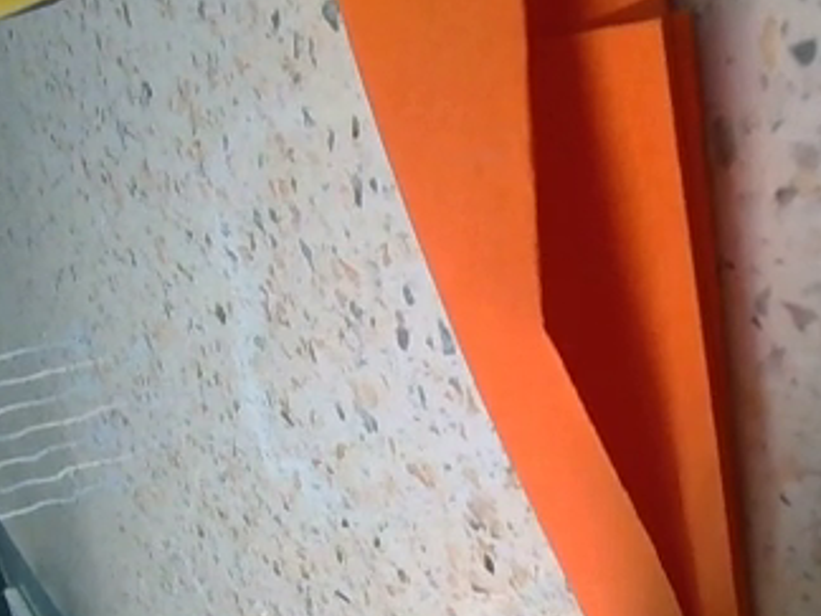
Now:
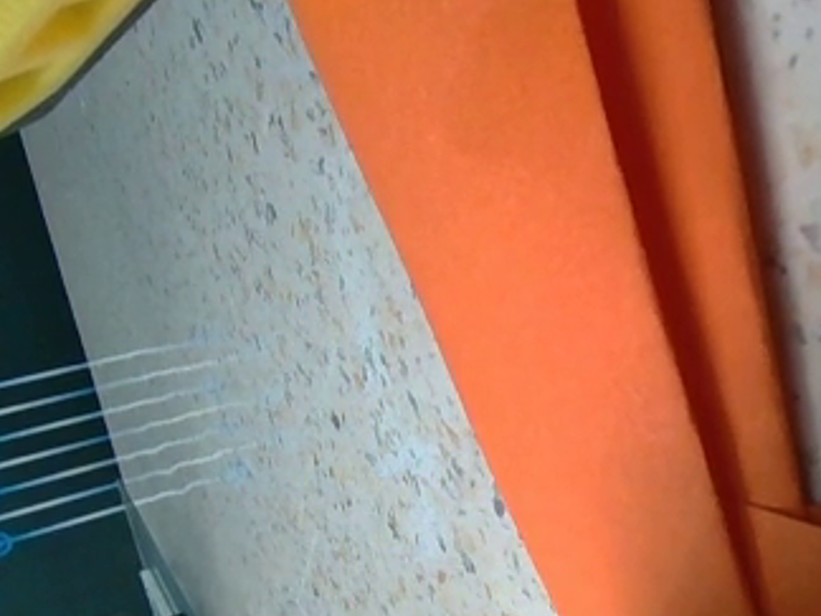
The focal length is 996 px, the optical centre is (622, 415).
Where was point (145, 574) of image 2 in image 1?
[10, 592]
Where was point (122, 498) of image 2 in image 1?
out of view
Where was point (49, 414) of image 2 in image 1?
out of view
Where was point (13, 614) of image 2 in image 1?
out of view
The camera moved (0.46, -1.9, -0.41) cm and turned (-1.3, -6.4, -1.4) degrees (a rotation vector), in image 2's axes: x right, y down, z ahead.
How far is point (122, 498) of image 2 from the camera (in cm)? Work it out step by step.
Match in image 1: out of view, so can't triangulate
Depth ≈ 72.4 cm
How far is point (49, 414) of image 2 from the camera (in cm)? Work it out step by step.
Match in image 1: out of view, so can't triangulate
Depth ≈ 69.3 cm
